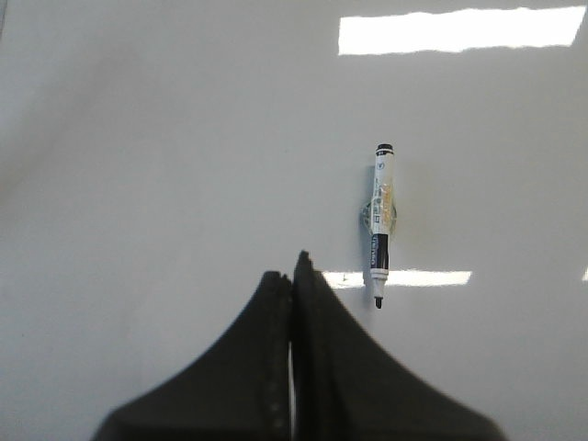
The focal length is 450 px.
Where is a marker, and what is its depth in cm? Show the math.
Position in the image: (382, 215)
Edges: (375, 301), (387, 144)
Apparent size = √((387 − 375)² + (301 − 144)²) = 157 px
Real size ≈ 13.5 cm
Depth = focal length × real size ÷ apparent size = 450 × 13.5 ÷ 157 = 38.7 cm
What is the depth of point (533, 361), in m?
0.369
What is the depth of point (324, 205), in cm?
40.4
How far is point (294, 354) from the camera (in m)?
0.110
